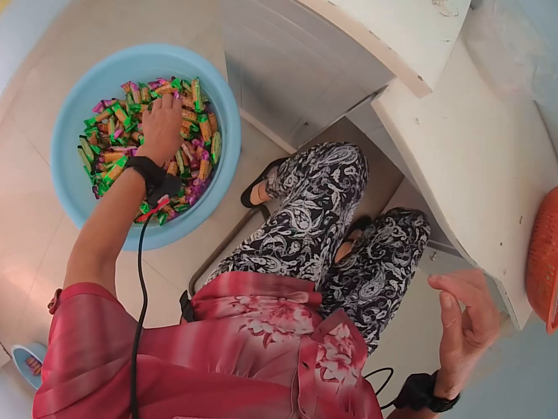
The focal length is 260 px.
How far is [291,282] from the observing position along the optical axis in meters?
0.440

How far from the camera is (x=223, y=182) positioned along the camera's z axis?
1.608 feet

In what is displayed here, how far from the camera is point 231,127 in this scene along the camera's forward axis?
48.6cm

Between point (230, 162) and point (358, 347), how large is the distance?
0.449m

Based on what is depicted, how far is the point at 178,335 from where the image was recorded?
25.1cm

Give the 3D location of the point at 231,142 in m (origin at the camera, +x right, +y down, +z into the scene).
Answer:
(-0.090, -0.130, 0.488)

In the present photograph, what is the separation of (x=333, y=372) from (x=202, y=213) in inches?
14.58

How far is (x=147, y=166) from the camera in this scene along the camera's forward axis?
38.7cm

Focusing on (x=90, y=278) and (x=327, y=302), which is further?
(x=327, y=302)

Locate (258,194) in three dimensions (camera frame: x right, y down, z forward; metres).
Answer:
(-0.064, -0.047, 0.829)

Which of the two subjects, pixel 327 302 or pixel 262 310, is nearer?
pixel 262 310

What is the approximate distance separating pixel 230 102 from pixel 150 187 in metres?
0.227

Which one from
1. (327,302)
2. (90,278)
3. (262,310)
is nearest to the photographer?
(90,278)

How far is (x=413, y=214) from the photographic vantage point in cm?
54.9

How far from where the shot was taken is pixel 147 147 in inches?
15.78

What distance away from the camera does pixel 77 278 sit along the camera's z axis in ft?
0.794

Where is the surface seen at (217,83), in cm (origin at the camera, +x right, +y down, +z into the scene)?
(-11.7, -25.3, 47.0)

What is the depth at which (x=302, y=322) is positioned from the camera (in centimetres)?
40.1

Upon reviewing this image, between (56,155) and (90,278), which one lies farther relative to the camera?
(56,155)

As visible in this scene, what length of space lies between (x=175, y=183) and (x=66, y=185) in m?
0.297

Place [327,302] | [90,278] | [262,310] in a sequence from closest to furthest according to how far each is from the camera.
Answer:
[90,278], [262,310], [327,302]

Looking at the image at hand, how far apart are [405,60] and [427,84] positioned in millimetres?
31

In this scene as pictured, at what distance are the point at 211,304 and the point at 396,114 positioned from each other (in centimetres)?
40.8
